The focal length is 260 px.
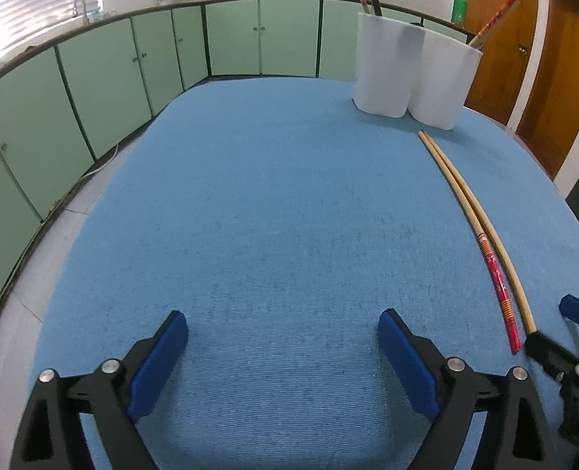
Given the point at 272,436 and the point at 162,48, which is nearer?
the point at 272,436

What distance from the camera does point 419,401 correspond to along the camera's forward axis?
6.3cm

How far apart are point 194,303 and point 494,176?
309mm

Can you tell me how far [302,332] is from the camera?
11.5cm

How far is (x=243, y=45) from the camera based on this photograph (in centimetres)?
165.1

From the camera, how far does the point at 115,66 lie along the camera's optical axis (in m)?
0.90

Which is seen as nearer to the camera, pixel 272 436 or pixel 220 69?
pixel 272 436

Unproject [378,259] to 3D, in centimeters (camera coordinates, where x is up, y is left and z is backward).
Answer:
(-1.4, -5.1, -14.2)

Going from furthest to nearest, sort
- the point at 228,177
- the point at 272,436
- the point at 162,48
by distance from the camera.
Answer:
1. the point at 162,48
2. the point at 228,177
3. the point at 272,436

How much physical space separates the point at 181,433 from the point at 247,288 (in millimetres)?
81

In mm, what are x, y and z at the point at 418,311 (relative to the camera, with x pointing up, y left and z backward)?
(-40, -69, -121)

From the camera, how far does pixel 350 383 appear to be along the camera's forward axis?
99 millimetres

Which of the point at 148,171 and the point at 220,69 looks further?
the point at 220,69

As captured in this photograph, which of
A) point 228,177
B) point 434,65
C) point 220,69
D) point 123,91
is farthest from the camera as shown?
point 220,69

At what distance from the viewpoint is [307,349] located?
0.11 m

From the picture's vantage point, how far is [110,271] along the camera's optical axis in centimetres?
13.0

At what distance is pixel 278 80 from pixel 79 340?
0.40 m

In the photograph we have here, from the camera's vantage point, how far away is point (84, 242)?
142mm

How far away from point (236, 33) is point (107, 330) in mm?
2253

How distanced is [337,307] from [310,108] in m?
0.23

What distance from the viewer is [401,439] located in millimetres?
79

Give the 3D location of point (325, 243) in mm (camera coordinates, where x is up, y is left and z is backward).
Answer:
(-5, -21, -148)

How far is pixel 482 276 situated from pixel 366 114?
0.22 m
